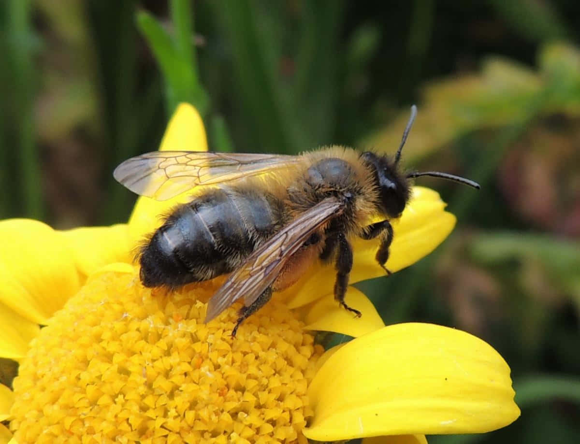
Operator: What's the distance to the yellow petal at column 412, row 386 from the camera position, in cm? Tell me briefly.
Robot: Depth: 4.5 cm.
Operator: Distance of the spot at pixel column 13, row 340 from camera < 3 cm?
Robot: No
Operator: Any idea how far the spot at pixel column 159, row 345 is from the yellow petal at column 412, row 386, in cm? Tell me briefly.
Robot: Estimated: 1.1 cm.
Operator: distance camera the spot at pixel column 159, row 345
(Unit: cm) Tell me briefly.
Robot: Roughly 4.8 cm.
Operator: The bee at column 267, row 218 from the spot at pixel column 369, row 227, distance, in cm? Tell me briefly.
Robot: Somewhere around 0.5 cm.
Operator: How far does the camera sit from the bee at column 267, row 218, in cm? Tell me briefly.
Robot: 5.1 cm from the camera.
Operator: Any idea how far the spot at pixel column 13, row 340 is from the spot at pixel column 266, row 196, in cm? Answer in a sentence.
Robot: I'd say 1.4 cm.
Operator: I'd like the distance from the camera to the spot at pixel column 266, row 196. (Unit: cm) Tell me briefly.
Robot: About 5.2 cm.
